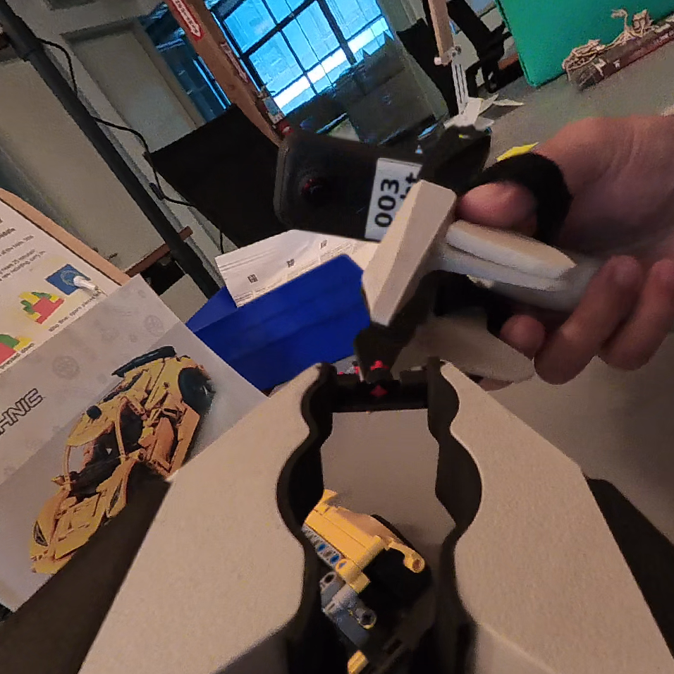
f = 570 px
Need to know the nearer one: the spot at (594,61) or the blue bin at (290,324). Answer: The blue bin at (290,324).
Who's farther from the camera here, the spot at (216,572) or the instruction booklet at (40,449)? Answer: The instruction booklet at (40,449).
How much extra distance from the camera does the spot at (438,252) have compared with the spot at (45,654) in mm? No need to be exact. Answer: About 112 mm.
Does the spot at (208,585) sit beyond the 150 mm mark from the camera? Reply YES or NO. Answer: NO.
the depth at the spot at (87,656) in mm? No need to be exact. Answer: About 65 mm.
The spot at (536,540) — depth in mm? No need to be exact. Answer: About 77 mm.
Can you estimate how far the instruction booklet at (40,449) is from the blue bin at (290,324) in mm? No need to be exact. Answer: About 272 mm.
